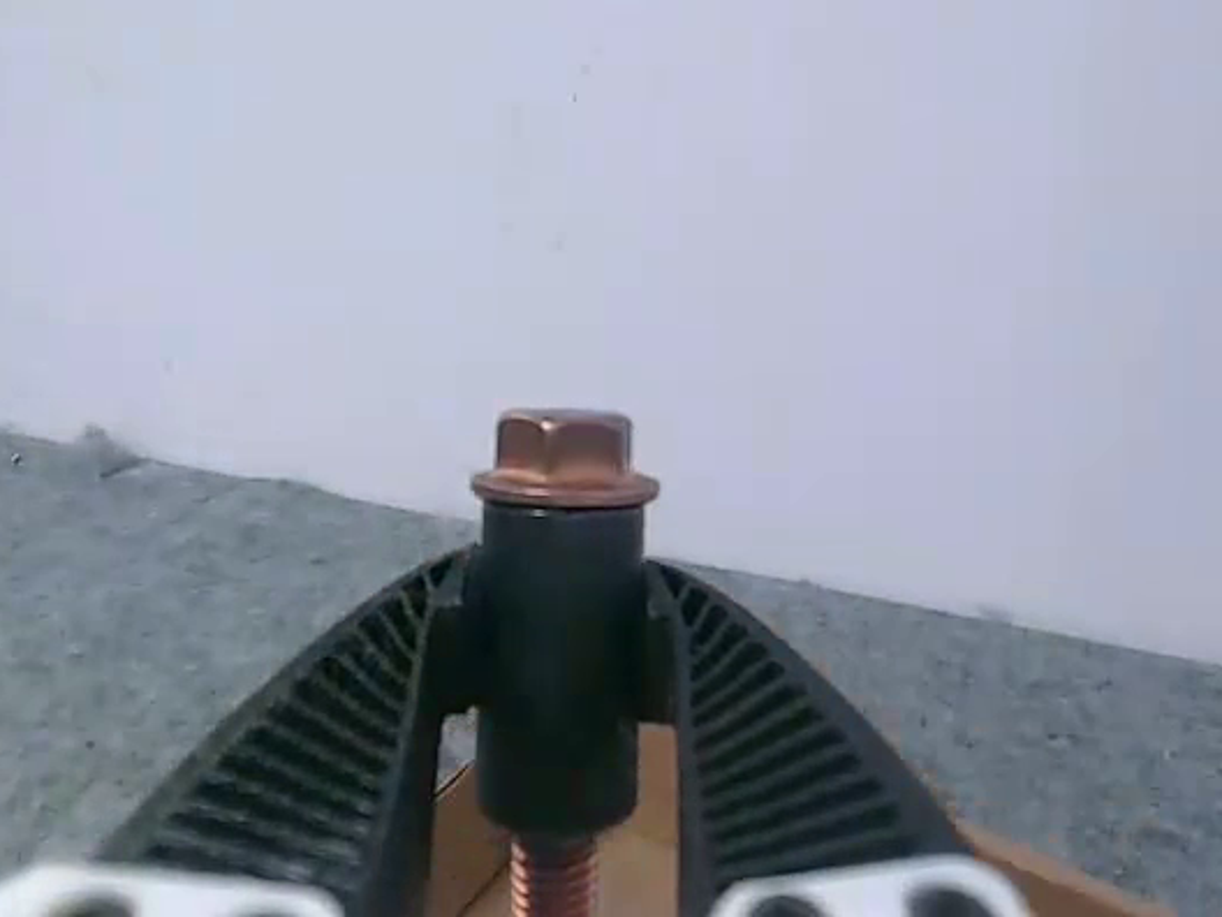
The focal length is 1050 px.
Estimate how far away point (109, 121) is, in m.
0.483
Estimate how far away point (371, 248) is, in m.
0.462
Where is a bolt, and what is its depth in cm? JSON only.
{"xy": [561, 455], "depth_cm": 11.2}
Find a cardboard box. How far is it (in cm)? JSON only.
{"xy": [637, 853], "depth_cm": 29.2}
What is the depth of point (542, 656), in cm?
11.4
